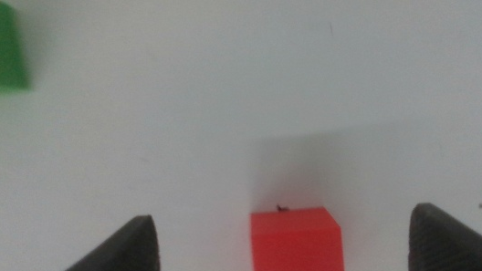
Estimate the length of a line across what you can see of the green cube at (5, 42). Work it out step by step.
Actual span ≈ 4.8 cm
Opposite edges: (5, 5), (5, 90)
Span in pixels = 90 - 5 = 85 px
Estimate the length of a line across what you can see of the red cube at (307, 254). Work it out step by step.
Actual span ≈ 4.5 cm
Opposite edges: (253, 259), (341, 252)
Span in pixels = sqrt((341 - 253)^2 + (259 - 252)^2) = 88 px
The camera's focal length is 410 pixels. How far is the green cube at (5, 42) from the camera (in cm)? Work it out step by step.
Distance from the camera = focal length * actual span / span in pixels = 410 * 4.8 / 85 = 23.2 cm
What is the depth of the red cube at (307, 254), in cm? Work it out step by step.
Distance from the camera = focal length * actual span / span in pixels = 410 * 4.5 / 88 = 21.0 cm
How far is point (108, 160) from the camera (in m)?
0.237
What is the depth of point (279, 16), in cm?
24.6
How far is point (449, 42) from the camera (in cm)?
25.7
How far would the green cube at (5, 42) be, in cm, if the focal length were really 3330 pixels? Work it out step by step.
Distance from the camera = focal length * actual span / span in pixels = 3330 * 4.8 / 85 = 188.0 cm
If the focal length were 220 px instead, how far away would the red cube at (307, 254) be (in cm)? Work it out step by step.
Distance from the camera = focal length * actual span / span in pixels = 220 * 4.5 / 88 = 11.2 cm
